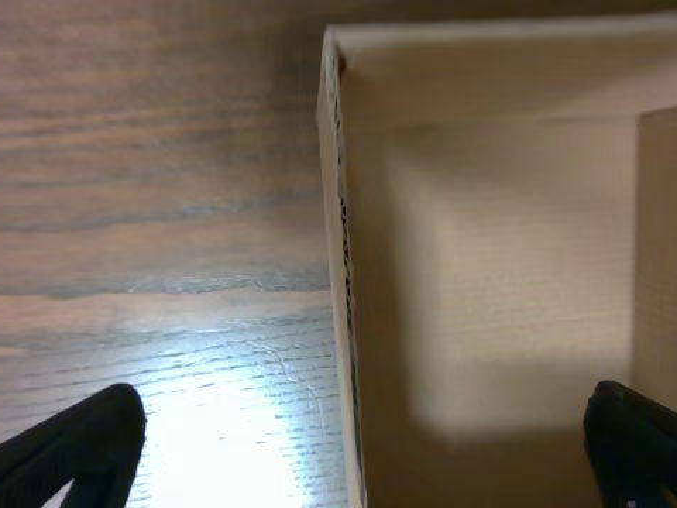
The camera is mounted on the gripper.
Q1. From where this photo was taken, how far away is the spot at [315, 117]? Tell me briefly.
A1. About 177 mm.

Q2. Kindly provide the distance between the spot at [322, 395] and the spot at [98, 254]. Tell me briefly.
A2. 106 mm or so.

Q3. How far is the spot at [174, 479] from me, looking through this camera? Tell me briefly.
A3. It's about 196 mm away.

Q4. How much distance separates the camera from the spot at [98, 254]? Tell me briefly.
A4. Close to 181 mm.

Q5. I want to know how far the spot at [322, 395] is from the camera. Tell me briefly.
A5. It's roughly 194 mm from the lens.

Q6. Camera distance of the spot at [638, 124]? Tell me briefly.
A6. Maybe 182 mm.

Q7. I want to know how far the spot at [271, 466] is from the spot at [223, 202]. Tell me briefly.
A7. That's roughly 114 mm.

